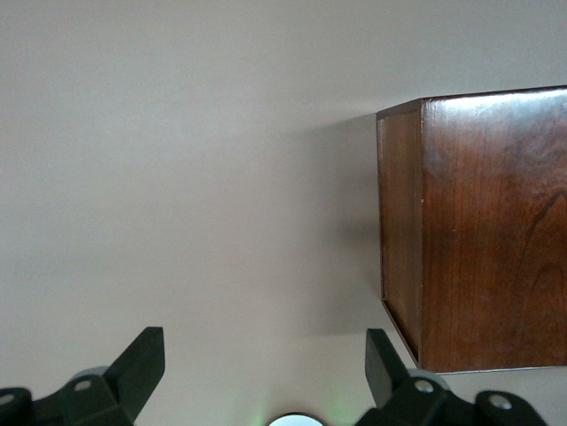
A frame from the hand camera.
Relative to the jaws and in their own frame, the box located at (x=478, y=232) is 23.5 cm right, 2.4 cm up and 23.7 cm forward.
